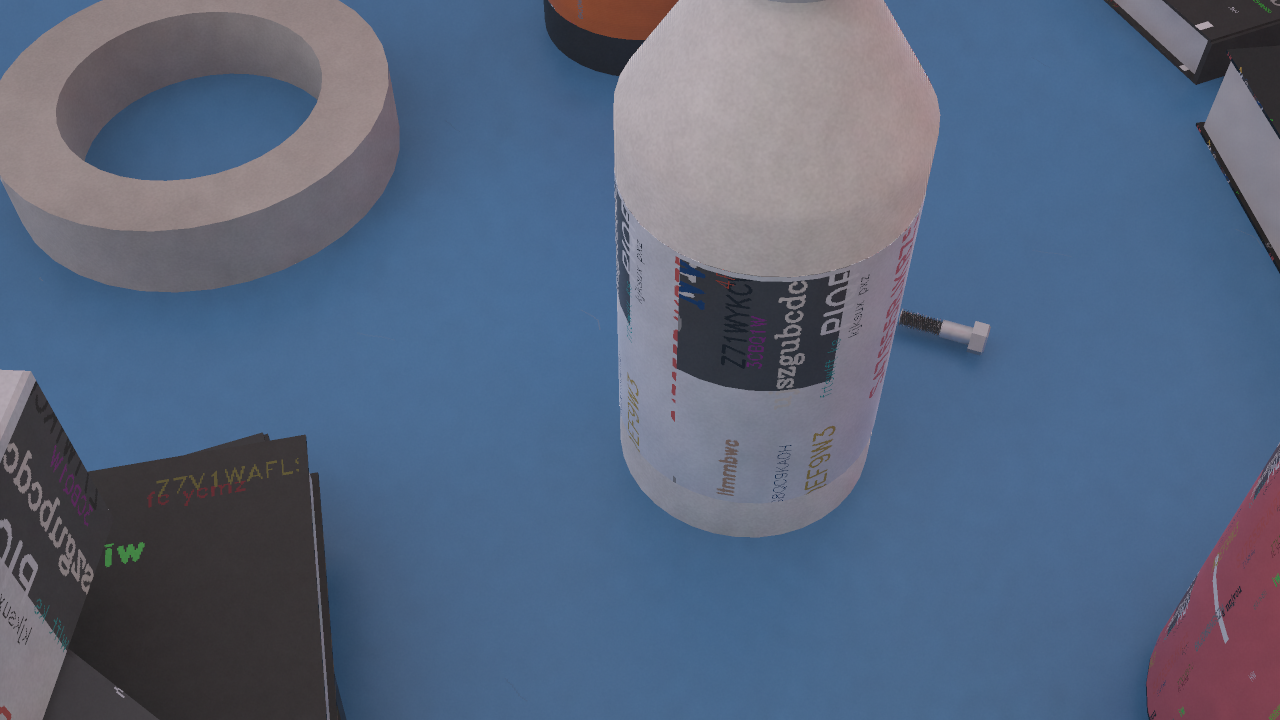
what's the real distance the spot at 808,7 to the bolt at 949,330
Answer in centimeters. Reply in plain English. Estimated: 15.0 centimetres.
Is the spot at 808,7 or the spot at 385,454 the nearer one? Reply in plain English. It's the spot at 808,7.
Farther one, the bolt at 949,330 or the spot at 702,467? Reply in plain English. The bolt at 949,330, I'd say.
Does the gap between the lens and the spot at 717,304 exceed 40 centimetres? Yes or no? No
